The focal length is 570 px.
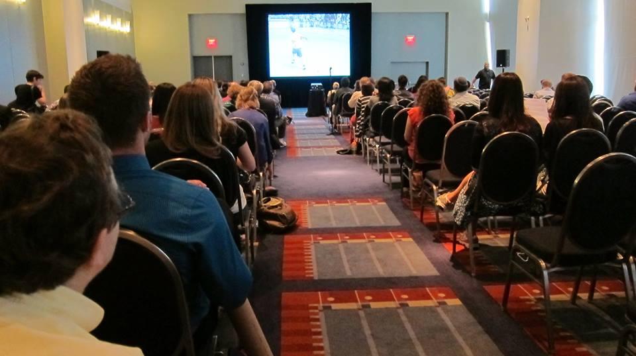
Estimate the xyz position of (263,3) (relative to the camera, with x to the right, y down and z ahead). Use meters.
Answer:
(-1.73, -5.54, 18.00)

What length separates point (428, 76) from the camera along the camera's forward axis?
19.1m

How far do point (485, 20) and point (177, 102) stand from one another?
17.3 meters

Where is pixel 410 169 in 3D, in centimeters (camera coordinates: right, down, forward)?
(87, -8, 531)

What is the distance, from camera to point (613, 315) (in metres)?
3.10

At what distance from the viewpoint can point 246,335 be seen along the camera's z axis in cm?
168

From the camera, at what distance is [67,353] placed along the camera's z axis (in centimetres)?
66

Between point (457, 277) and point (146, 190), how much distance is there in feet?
8.83

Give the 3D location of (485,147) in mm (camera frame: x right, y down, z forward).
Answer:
(999, -180, 3387)

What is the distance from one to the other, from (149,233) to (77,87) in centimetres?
46

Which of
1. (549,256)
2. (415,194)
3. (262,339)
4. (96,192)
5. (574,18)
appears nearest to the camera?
(96,192)

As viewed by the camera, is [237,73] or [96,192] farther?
[237,73]

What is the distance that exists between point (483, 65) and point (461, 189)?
51.0 feet

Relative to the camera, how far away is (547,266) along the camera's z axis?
2723 millimetres

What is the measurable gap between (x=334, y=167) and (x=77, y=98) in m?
6.58

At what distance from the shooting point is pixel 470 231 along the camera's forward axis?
3.79 metres

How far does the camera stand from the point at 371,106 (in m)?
7.89

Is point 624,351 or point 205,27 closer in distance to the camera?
point 624,351

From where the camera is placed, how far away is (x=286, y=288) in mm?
3586

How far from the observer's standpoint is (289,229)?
15.8ft

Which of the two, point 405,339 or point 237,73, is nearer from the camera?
point 405,339

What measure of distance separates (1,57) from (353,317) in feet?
26.6

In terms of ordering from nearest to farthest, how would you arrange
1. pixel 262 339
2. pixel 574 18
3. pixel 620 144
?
pixel 262 339 < pixel 620 144 < pixel 574 18
